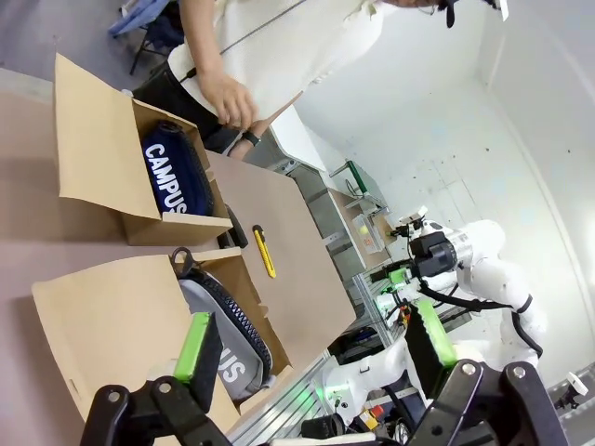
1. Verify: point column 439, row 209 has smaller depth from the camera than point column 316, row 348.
no
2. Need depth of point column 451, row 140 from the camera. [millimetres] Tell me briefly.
From where the picture was taken, point column 451, row 140 is about 3219 mm away.
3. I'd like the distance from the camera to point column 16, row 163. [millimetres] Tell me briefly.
Point column 16, row 163 appears at a camera distance of 348 mm.
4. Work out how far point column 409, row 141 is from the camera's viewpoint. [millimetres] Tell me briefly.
The distance between the lens and point column 409, row 141 is 3424 mm.
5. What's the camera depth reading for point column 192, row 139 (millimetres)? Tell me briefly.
In this image, the depth of point column 192, row 139 is roughly 669 mm.
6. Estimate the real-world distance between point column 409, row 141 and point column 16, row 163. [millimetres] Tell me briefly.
Taking depth into account, point column 409, row 141 and point column 16, row 163 are 3569 mm apart.
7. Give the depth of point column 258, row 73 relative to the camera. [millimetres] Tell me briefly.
Relative to the camera, point column 258, row 73 sits at a depth of 780 mm.
